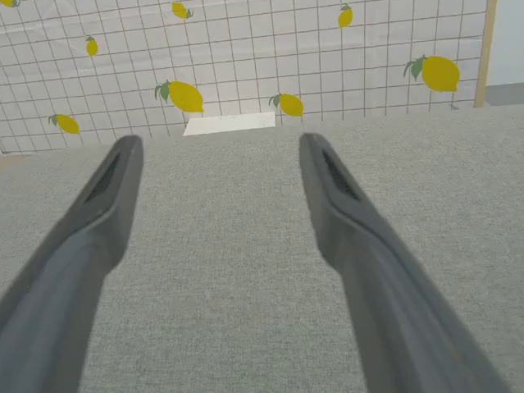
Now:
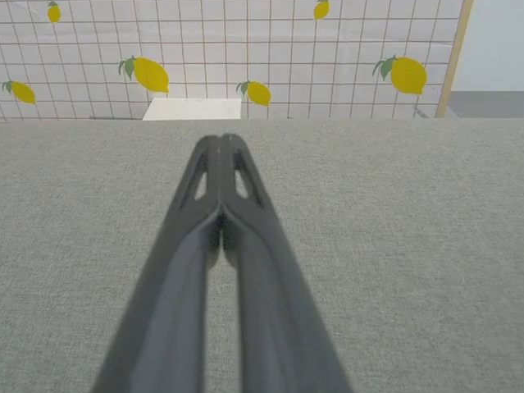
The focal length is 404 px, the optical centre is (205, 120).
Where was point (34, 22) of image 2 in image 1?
[74, 57]
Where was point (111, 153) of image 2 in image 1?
[161, 165]
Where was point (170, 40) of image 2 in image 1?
[201, 62]
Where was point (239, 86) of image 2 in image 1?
[272, 100]
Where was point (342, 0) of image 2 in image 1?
[365, 6]
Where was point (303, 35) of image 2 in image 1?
[329, 44]
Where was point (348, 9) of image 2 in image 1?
[372, 14]
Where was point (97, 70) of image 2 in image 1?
[135, 96]
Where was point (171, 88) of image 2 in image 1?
[206, 107]
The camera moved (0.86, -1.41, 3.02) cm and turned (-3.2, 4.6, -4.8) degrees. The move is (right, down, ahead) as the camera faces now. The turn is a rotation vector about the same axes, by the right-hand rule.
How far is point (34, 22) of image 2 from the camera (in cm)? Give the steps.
Same point in image 1: (74, 57)
Lens distortion: small
Corrected for the turn = (74, 57) rotated by (3.2, -4.6, 4.8) degrees = (42, 19)
Disparity in x = 42 - 34 = 8 px, too small to triangulate
Estimated depth: about 95.4 cm
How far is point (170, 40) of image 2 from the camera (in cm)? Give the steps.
Same point in image 1: (201, 62)
Lens distortion: small
Corrected for the turn = (201, 62) rotated by (3.2, -4.6, 4.8) degrees = (174, 37)
Disparity in x = 174 - 170 = 4 px, too small to triangulate
Estimated depth: about 94.6 cm
